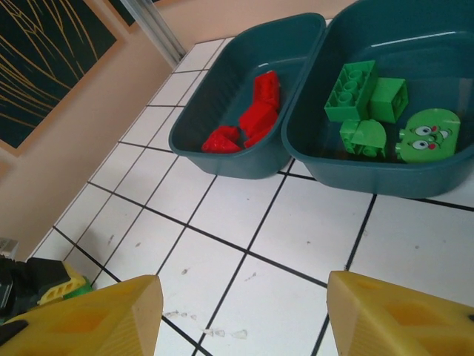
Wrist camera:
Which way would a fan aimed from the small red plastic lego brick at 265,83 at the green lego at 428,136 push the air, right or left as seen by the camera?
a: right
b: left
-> a: right
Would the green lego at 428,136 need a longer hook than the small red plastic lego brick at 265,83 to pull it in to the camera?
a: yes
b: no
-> b: no
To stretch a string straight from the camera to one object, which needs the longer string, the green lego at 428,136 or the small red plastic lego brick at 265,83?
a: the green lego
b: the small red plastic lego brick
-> b: the small red plastic lego brick
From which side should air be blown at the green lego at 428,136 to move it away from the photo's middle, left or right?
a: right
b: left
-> b: left
